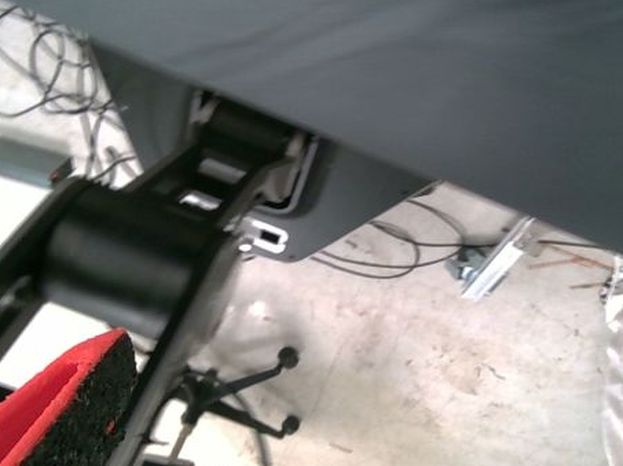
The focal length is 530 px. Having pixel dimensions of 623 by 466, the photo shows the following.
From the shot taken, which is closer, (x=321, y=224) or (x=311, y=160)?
(x=311, y=160)

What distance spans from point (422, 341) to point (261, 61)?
158.1cm

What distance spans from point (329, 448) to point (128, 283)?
1.997 meters

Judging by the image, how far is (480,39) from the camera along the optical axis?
0.158m

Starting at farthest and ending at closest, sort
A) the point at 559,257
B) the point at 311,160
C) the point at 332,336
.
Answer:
the point at 332,336, the point at 559,257, the point at 311,160

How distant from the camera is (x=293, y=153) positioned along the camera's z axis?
0.851 m

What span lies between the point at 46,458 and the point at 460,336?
5.378 ft

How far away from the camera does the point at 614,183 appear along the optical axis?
17.6 centimetres

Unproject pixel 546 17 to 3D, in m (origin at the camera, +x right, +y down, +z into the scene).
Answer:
(0.069, -0.063, 0.149)

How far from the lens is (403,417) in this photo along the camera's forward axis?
6.455ft

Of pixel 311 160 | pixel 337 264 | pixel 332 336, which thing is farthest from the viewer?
pixel 332 336

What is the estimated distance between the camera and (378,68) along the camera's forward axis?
0.571ft

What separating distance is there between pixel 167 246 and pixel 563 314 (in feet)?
4.237

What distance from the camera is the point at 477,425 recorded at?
1.882m

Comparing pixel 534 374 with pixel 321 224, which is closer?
pixel 321 224

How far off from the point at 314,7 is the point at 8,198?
74.01 inches

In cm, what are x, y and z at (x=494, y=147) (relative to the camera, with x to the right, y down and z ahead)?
(6.4, -3.0, 18.0)

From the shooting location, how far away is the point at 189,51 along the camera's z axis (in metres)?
0.189

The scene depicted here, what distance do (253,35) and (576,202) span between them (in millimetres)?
128

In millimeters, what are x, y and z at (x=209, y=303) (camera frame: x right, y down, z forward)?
(-89, 61, 475)

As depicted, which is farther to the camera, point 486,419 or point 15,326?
point 486,419

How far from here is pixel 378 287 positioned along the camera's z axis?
1571 millimetres

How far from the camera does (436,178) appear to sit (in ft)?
0.640
